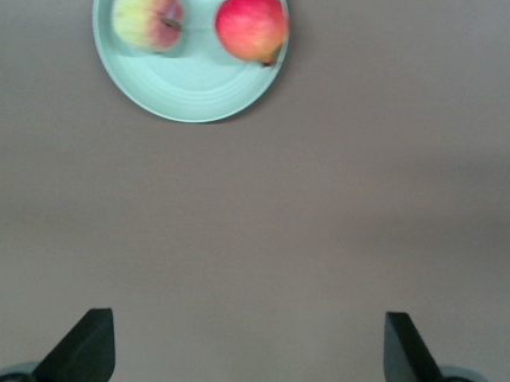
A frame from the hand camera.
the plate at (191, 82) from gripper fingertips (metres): 0.449
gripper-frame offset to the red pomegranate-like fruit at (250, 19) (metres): left: 0.021, up: 0.165 and forward: 0.344
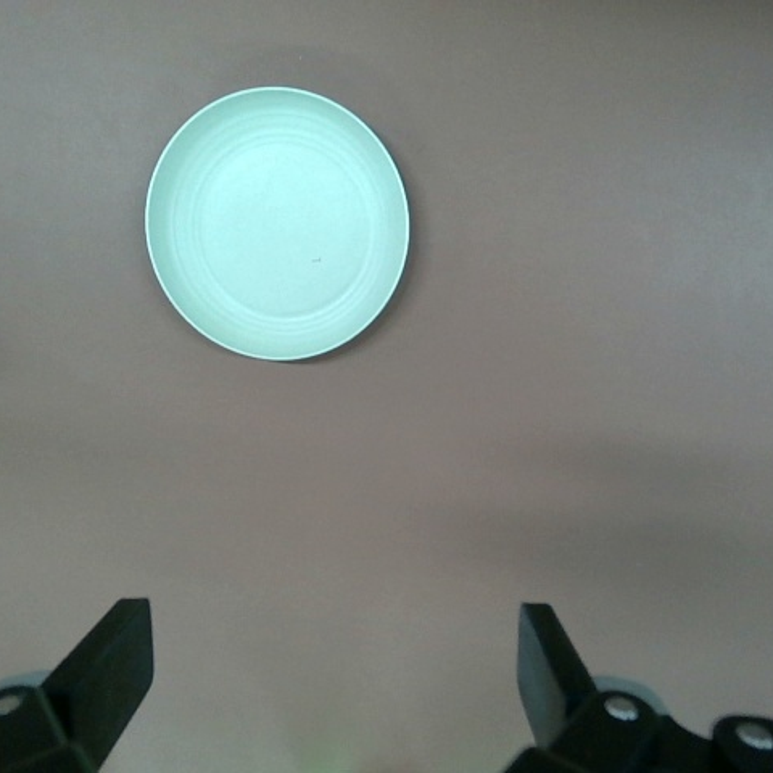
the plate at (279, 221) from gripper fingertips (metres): 0.448
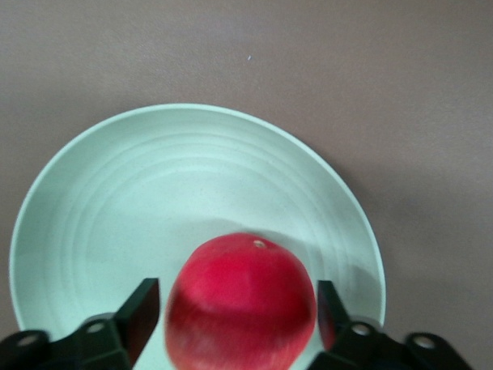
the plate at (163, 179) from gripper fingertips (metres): 0.087
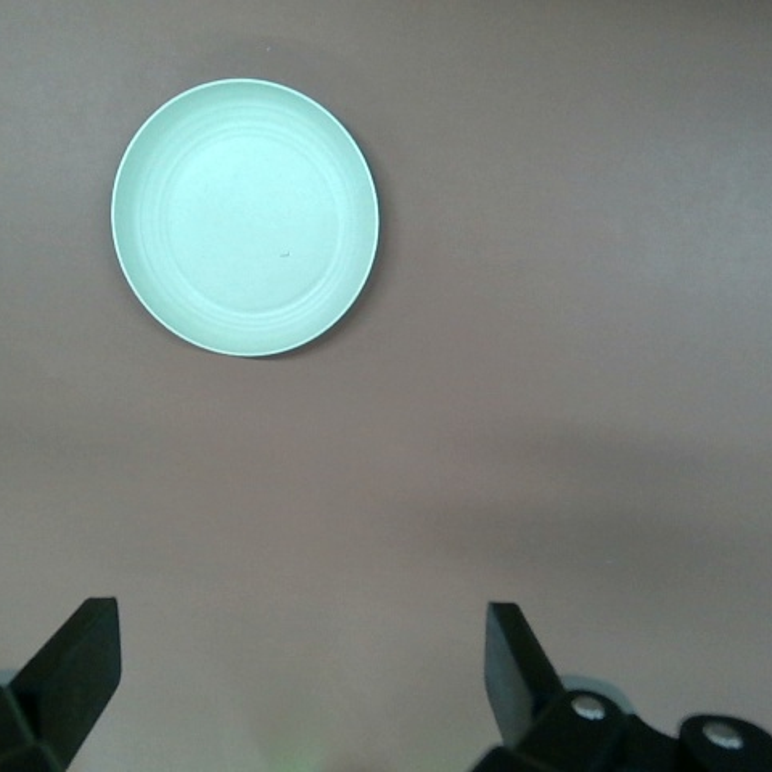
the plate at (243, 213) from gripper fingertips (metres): 0.444
